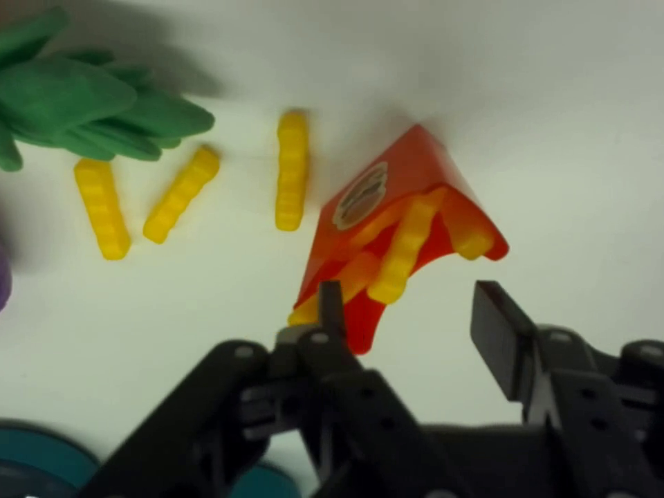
Input: Estimate the distance from the camera to the red pack seen at 418,162. [millimetres] Digits only.
Output: 187
Input: depth from camera for pixel 174,408
[millimetres] Digits only.
Output: 98
Input: Between pixel 118,101 and the red pack seen at 418,162, what's the distance? [millimetres] Digits only.
Output: 106
Input: Looking at this photo, what's the depth of pixel 620,72? [millimetres] Digits only.
Output: 203
Input: how far away is pixel 642,327 from the camera in this shot
[millimetres] Digits only.
Output: 294
Input: Now determine: pixel 310,90 or pixel 118,101, which is farther from the camera?
Output: pixel 310,90
Input: I want to know how far pixel 49,40 is from pixel 640,121. [millimetres] Digits only.
Output: 238
